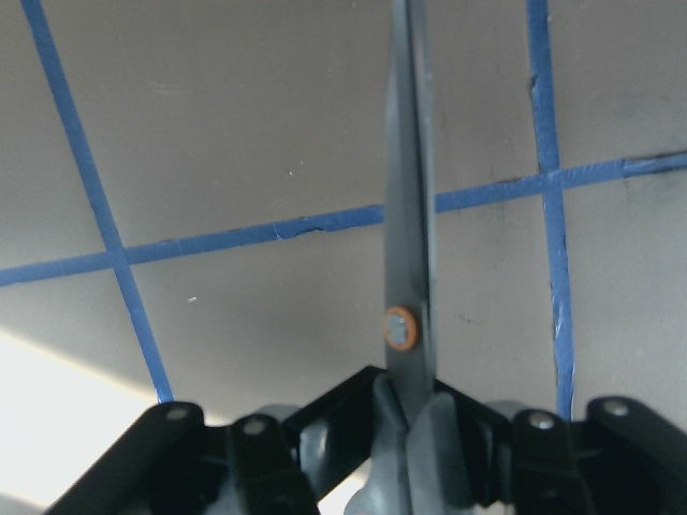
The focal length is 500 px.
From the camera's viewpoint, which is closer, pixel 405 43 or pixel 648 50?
pixel 405 43

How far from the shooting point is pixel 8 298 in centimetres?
29.0

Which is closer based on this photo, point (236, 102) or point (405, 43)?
point (405, 43)

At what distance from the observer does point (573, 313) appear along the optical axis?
0.910ft

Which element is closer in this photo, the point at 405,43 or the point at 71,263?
the point at 405,43

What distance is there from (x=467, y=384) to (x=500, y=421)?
190 millimetres

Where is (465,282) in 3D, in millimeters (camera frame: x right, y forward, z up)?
(62, 275, -15)

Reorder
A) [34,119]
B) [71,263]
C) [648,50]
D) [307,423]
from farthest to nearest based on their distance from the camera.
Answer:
[71,263] → [34,119] → [648,50] → [307,423]

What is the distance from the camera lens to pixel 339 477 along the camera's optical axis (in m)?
0.125

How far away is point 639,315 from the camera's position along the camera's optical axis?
0.276m

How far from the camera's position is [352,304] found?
0.923 feet

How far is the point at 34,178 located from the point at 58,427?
158 millimetres

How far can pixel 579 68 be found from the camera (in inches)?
9.43

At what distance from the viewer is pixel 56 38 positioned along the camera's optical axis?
245 mm

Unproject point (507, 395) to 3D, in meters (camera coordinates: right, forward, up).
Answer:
(0.091, 0.295, -0.082)

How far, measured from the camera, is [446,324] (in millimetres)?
283

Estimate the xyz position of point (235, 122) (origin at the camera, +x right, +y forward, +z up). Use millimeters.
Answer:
(-59, 254, 67)

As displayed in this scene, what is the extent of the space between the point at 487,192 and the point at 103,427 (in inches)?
10.70

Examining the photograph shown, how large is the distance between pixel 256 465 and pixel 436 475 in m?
0.044

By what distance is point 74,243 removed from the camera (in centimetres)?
27.7

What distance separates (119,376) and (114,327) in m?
0.032

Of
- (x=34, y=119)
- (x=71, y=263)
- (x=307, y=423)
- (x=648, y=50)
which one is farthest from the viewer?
(x=71, y=263)

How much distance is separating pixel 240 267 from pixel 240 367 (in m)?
0.063
